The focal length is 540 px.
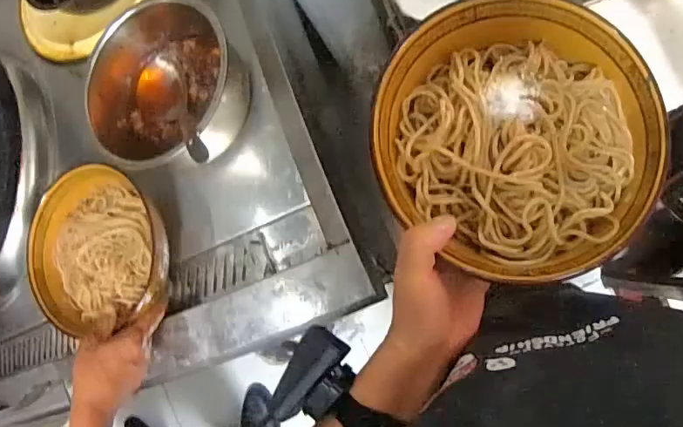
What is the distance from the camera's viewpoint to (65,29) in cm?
66.4

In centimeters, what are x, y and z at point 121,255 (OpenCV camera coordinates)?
(-24.9, 5.3, 56.8)

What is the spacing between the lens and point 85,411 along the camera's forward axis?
1.452 feet

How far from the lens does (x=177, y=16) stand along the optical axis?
60.9 centimetres

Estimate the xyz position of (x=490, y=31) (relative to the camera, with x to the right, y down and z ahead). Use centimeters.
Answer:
(10.5, -13.0, 35.8)

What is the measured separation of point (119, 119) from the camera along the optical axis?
0.636 meters

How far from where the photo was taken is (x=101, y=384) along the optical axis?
1.558 ft

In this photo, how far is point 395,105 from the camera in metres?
0.363

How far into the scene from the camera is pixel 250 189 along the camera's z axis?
0.628 metres

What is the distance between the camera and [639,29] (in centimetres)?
40.0

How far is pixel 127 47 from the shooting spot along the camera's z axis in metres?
0.601

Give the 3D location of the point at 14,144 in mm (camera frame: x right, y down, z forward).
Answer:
(-478, -79, 668)
